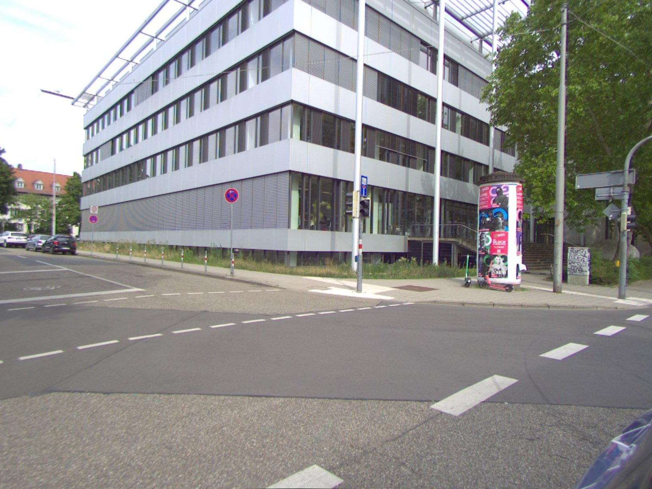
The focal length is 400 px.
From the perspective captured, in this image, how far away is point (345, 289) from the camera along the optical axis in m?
13.6

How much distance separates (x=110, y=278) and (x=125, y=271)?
3.69 meters

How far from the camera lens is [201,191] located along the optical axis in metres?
29.3

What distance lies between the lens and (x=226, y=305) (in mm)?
8891

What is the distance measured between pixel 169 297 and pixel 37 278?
678cm

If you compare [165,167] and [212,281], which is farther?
[165,167]

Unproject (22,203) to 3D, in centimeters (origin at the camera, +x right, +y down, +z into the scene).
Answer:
(-5825, -763, 7387)

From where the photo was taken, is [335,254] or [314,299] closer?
[314,299]

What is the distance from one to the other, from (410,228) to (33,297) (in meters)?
28.3

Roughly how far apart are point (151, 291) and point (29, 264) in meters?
12.4

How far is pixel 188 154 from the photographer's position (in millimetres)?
31319

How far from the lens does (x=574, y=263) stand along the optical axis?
739 inches

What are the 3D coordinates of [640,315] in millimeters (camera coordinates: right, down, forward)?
(7612, 1655, 10373)

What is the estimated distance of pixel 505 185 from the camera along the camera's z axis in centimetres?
1506

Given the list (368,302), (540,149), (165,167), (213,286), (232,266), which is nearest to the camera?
(368,302)

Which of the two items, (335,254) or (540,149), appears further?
(335,254)

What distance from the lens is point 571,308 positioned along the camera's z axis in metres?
11.3

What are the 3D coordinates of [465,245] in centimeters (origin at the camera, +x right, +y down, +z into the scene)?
(936, 6, 2797)

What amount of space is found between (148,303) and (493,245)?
39.3ft

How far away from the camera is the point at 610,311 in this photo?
36.4ft

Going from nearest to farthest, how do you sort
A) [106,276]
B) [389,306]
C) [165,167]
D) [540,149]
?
[389,306] → [106,276] → [540,149] → [165,167]

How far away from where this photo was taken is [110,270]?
17030 millimetres

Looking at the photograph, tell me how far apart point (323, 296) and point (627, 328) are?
22.3 feet
